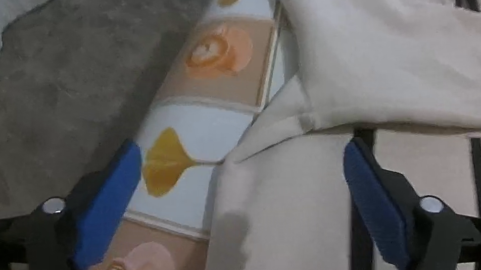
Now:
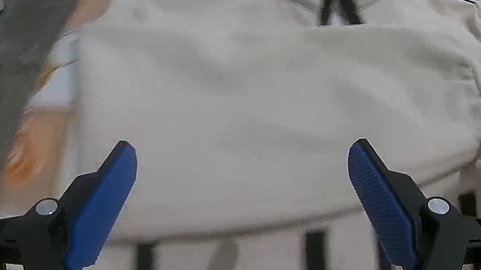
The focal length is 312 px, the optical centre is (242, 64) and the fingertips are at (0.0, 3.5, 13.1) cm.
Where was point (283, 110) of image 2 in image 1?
[446, 55]
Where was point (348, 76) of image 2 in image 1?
[480, 47]
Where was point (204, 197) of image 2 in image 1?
[408, 97]
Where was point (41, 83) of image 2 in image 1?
[224, 3]
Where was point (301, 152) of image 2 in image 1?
[462, 83]
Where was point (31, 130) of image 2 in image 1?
[227, 34]
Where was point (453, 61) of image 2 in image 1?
out of view
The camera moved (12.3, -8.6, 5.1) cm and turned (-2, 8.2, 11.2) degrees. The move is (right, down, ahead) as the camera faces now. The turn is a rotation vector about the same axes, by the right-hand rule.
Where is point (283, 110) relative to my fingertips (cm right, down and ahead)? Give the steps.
In image 1: (446, 55)
Lens distortion: too large to triangulate
Estimated depth ~ 22.5 cm
Right of the camera = (x - centre x) * depth / focal length = (283 - 242) * 22.5 / 312 = 3.0 cm
Down from the camera = (y - centre y) * depth / focal length = (110 - 64) * 22.5 / 312 = 3.3 cm
Offset = (right, down, depth) - fingertips = (3.0, 3.3, 22.5) - (0.0, 3.5, 13.1) = (3.0, -0.2, 9.4) cm
Between the fingers? no
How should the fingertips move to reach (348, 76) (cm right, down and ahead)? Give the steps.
In image 1: (480, 47)
Lens distortion: too large to triangulate
Estimated depth ~ 25.1 cm
Right of the camera ~ 8.9 cm
Down from the camera ~ 1.0 cm
Offset = (right, down, depth) - fingertips = (8.9, 1.0, 25.1) - (0.0, 3.5, 13.1) = (8.9, -2.5, 12.0) cm
Between the fingers? no
